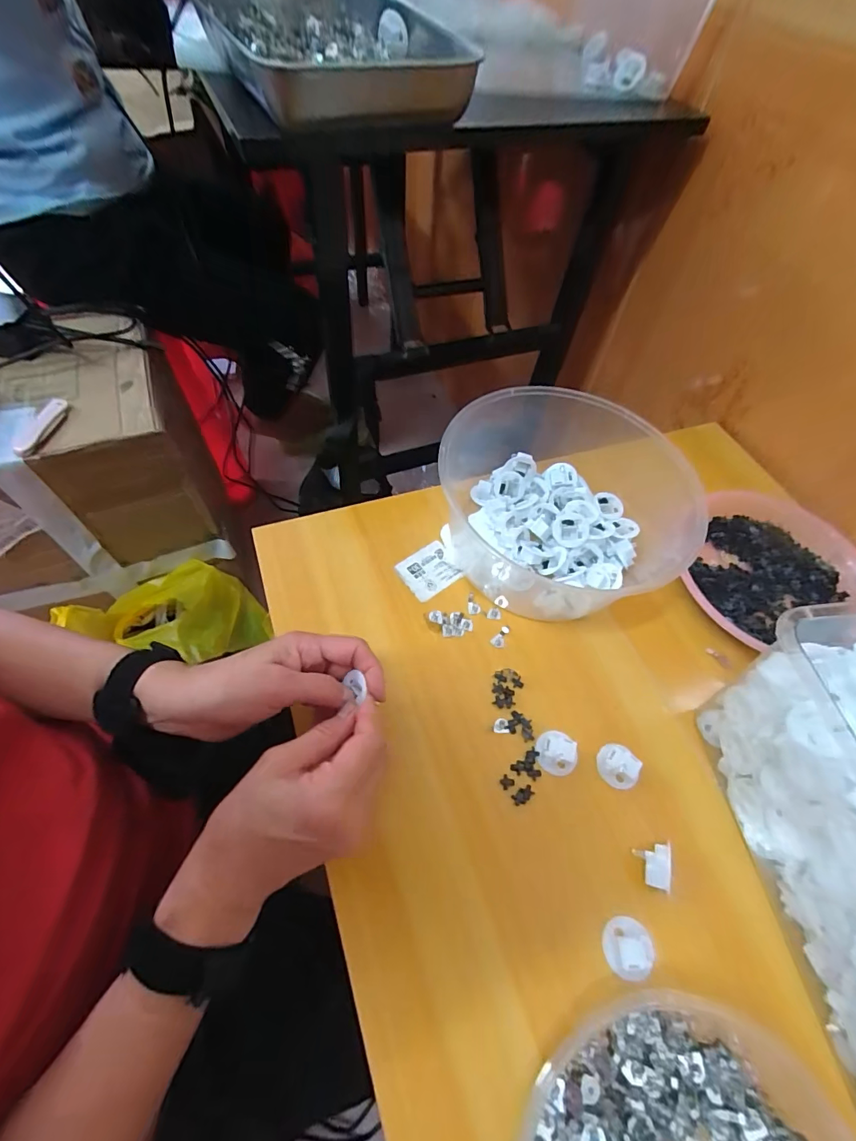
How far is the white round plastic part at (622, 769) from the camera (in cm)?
35.4
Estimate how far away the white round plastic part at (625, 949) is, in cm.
29.9
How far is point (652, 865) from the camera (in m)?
0.310
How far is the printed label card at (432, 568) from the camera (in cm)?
44.7
